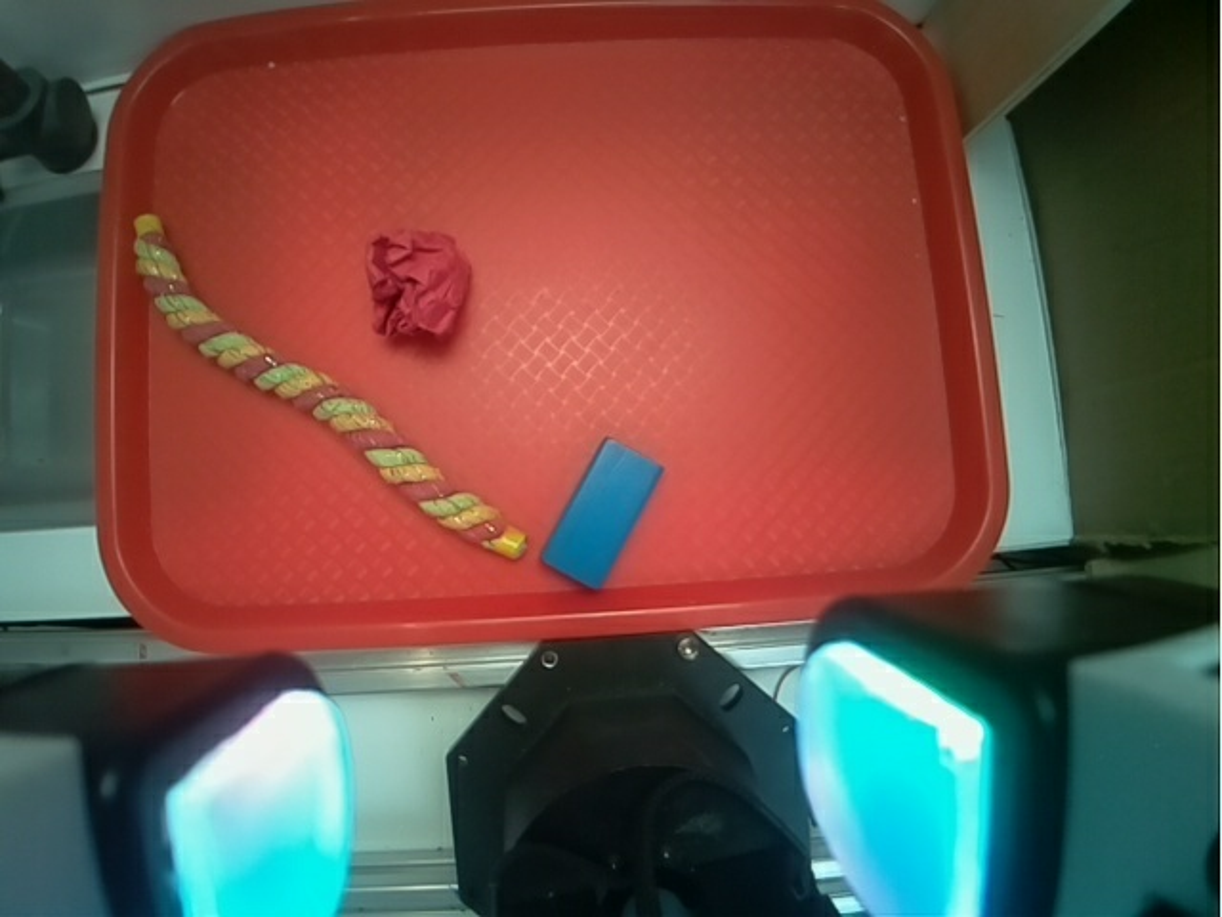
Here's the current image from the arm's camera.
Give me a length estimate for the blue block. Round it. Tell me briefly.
around 0.06 meters
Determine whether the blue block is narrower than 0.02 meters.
No
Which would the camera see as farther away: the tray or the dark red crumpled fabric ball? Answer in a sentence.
The tray is deeper.
